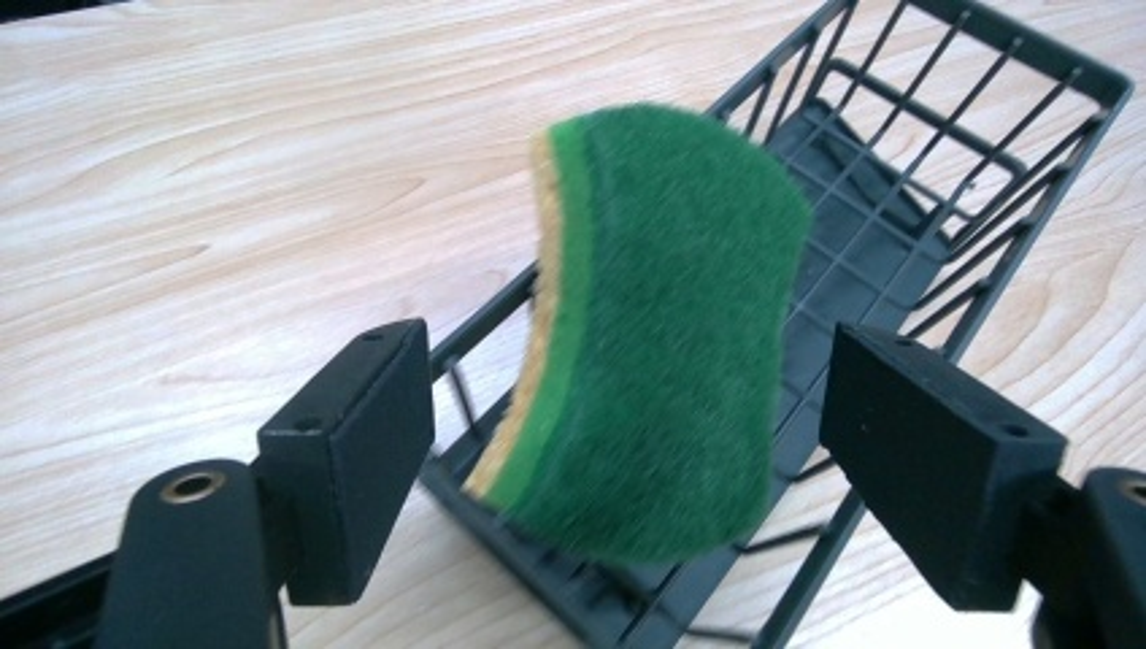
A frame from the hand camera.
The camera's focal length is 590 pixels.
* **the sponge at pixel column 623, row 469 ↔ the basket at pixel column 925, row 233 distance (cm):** 17.0
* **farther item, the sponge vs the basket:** basket
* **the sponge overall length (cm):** 9.6
